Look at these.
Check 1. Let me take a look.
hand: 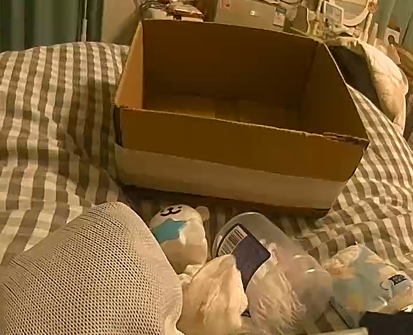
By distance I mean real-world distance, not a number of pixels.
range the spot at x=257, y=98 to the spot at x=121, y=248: 40.1 cm
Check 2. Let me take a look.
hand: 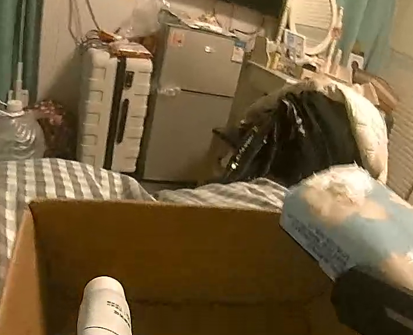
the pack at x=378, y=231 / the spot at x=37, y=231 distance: 16.2 cm
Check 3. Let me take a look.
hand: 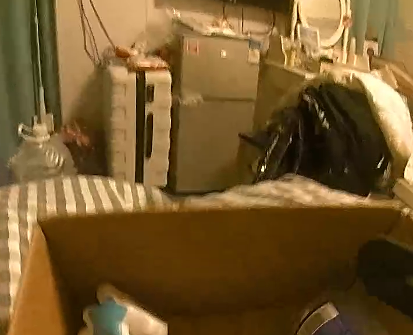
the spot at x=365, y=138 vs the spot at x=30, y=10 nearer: The spot at x=365, y=138
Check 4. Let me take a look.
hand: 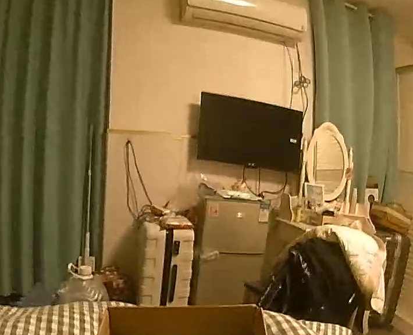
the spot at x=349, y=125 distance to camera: 251.0 cm
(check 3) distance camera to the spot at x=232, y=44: 163.2 cm
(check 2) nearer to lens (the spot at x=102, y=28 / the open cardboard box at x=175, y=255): The open cardboard box at x=175, y=255
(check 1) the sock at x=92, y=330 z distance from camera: 7.7 cm
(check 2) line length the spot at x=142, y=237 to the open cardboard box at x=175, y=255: 2.5 cm
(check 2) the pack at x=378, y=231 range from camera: 11.1 cm
